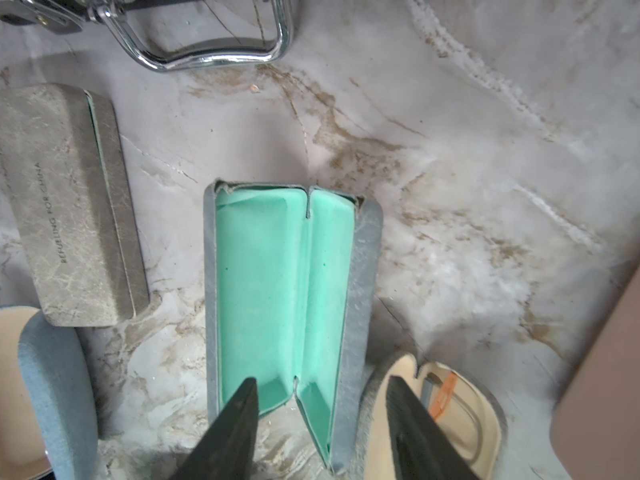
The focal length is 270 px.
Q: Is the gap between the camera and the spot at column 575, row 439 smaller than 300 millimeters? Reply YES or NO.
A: YES
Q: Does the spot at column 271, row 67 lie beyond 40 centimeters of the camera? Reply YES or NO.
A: NO
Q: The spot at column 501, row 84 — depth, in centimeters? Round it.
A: 16 centimeters
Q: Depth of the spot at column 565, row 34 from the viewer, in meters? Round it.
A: 0.15 meters
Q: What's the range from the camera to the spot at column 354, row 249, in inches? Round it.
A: 5 inches
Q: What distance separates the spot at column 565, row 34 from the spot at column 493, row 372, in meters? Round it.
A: 0.21 meters
